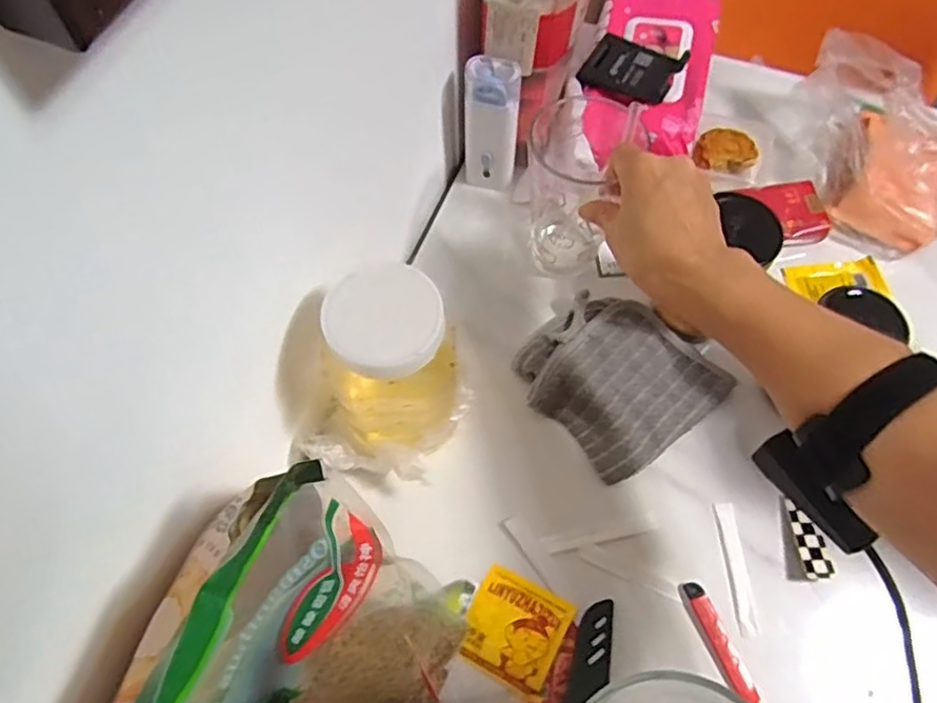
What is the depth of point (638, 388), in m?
0.50
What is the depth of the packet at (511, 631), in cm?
44.5
